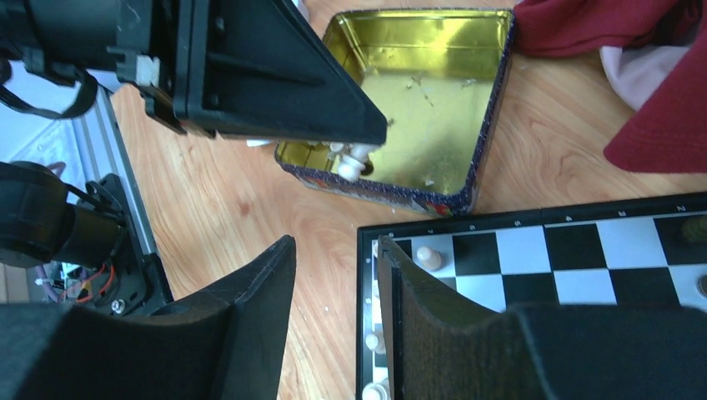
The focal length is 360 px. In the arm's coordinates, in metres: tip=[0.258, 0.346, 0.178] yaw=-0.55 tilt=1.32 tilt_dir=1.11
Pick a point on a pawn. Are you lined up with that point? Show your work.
Pawn: pixel (428, 256)
Spot straight below the gripper: (411, 302)
Gap right in the image ≈ 0.022 m
Gap up in the image ≈ 0.024 m
Image right, in the arm's axes = (cos(yaw), sin(yaw)) = (cos(-0.55), sin(-0.55)) = (0.853, -0.523)
Image up, in the arm's axes = (-sin(yaw), cos(yaw)) = (0.523, 0.853)
Move = gap right × image right + gap up × image up = 0.022 × (0.853, -0.523) + 0.024 × (0.523, 0.853) = (0.031, 0.009) m
Target = tip + move = (0.258, 0.346) + (0.031, 0.009) = (0.289, 0.355) m
Distance to move = √(0.031² + 0.009²) = 0.032 m
Lined up (within 0.02 m)? 0.032 ≥ 0.02, so no
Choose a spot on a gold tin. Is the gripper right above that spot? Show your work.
Gold tin: pixel (423, 57)
Spot straight below the gripper: (411, 302)
Gap right in the image ≈ 0.033 m
Gap up in the image ≈ 0.234 m
Image right, in the arm's axes = (cos(yaw), sin(yaw)) = (cos(-0.55), sin(-0.55)) = (0.853, -0.523)
Image up, in the arm's axes = (-sin(yaw), cos(yaw)) = (0.523, 0.853)
Move = gap right × image right + gap up × image up = 0.033 × (0.853, -0.523) + 0.234 × (0.523, 0.853) = (0.151, 0.182) m
Target = tip + move = (0.258, 0.346) + (0.151, 0.182) = (0.409, 0.528) m
Distance to move = √(0.151² + 0.182²) = 0.236 m
Lined up (within 0.02 m)? 0.236 ≥ 0.02, so no
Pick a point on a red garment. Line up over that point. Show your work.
Red garment: pixel (565, 27)
Spot straight below the gripper: (411, 302)
Gap right in the image ≈ 0.144 m
Gap up in the image ≈ 0.189 m
Image right, in the arm's axes = (cos(yaw), sin(yaw)) = (cos(-0.55), sin(-0.55)) = (0.853, -0.523)
Image up, in the arm's axes = (-sin(yaw), cos(yaw)) = (0.523, 0.853)
Move = gap right × image right + gap up × image up = 0.144 × (0.853, -0.523) + 0.189 × (0.523, 0.853) = (0.222, 0.086) m
Target = tip + move = (0.258, 0.346) + (0.222, 0.086) = (0.480, 0.432) m
Distance to move = √(0.222² + 0.086²) = 0.238 m
Already lined up (within 0.02 m)? 0.238 ≥ 0.02, so no
